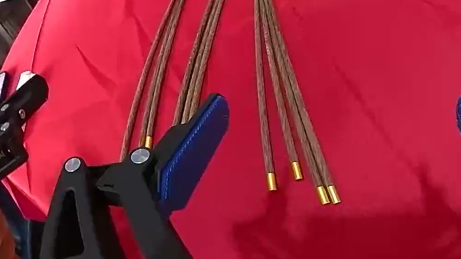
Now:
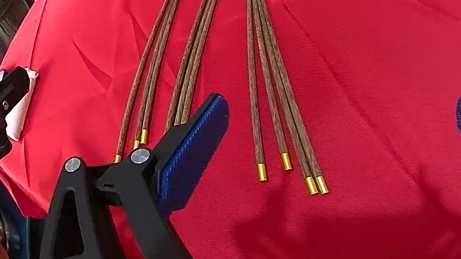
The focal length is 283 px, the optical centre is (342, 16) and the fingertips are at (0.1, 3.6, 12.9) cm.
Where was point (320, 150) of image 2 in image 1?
[332, 160]
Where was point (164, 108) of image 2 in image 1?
[168, 114]
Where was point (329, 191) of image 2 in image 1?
[340, 201]
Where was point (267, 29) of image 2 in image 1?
[275, 34]
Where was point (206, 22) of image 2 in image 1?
[212, 25]
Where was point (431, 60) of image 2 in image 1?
[442, 66]
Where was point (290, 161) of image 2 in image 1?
[301, 170]
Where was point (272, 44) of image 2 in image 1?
[281, 49]
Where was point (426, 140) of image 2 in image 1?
[436, 146]
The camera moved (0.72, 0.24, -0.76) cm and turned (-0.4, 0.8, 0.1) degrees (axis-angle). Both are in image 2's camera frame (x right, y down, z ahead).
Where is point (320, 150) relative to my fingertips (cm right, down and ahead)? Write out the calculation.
Match in image 1: (332, 160)
Lens distortion: too large to triangulate
Depth ~ 22.4 cm
Right of the camera ~ -1.9 cm
Down from the camera ~ 11.6 cm
Offset = (right, down, depth) - fingertips = (-1.9, 11.6, 22.4) - (0.1, 3.6, 12.9) = (-2.0, 8.0, 9.5) cm
Would closing now pinch that exact spot? no
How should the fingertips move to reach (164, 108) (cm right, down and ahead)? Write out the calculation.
Match in image 1: (168, 114)
Lens distortion: too large to triangulate
Depth ~ 23.9 cm
Right of the camera ~ -18.5 cm
Down from the camera ~ 9.5 cm
Offset = (right, down, depth) - fingertips = (-18.5, 9.5, 23.9) - (0.1, 3.6, 12.9) = (-18.6, 5.9, 11.0) cm
Would closing now pinch that exact spot? no
